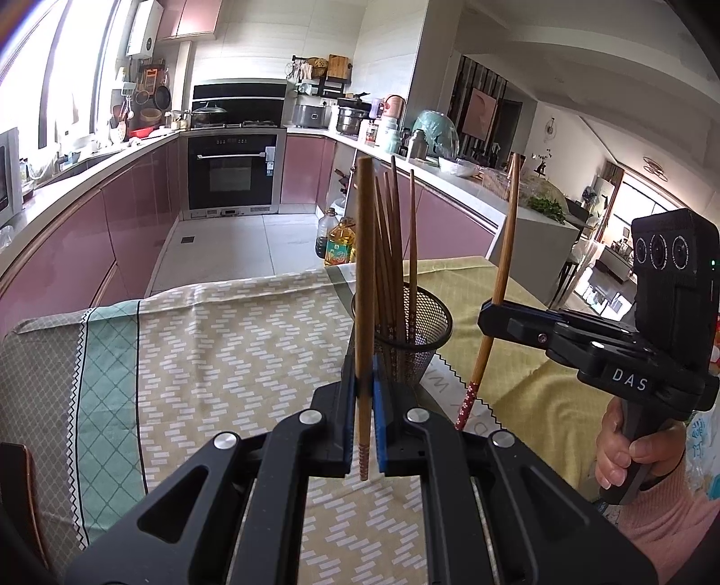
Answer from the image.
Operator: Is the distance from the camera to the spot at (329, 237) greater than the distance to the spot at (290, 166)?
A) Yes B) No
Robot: B
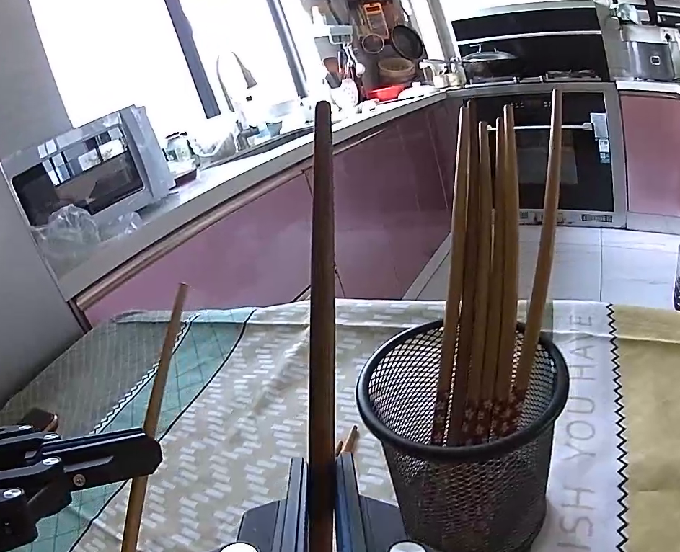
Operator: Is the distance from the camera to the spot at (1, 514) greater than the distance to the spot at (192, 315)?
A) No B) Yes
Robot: A
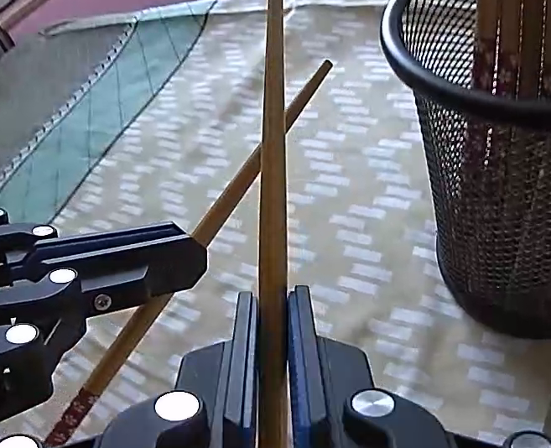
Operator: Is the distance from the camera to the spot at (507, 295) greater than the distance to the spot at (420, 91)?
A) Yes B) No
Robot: A
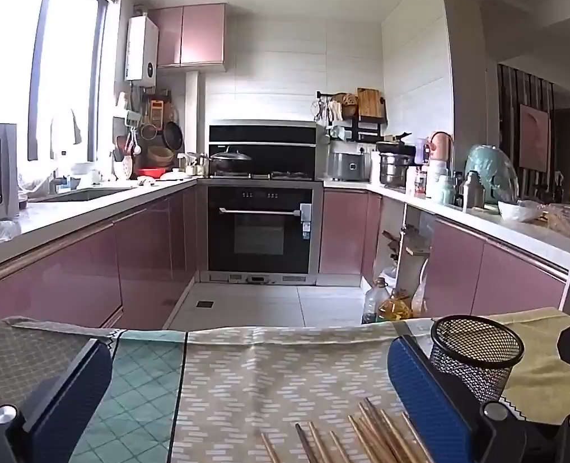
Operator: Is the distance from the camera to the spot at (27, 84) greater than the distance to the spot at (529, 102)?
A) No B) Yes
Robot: A
